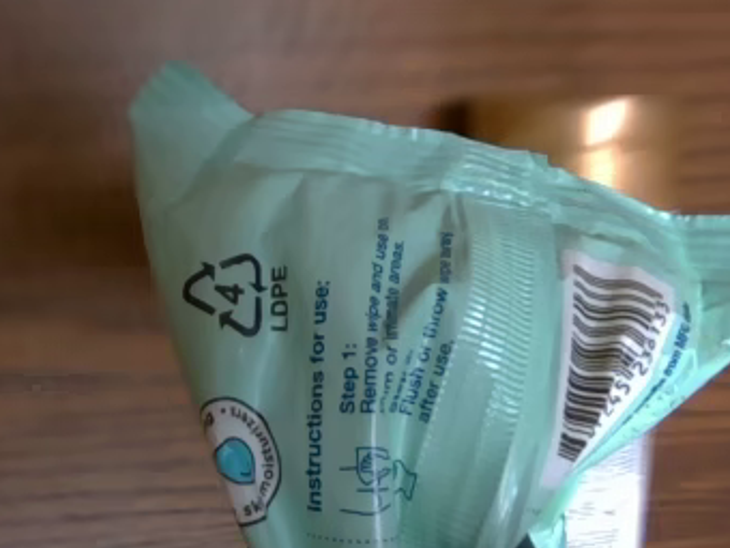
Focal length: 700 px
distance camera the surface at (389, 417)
7 cm or so.

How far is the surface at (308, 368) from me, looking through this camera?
Looks like 7 cm.

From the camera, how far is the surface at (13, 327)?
16 cm, roughly.

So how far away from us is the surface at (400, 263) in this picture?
Somewhere near 7 cm.

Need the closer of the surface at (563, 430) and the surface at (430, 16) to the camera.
The surface at (563, 430) is nearer the lens.

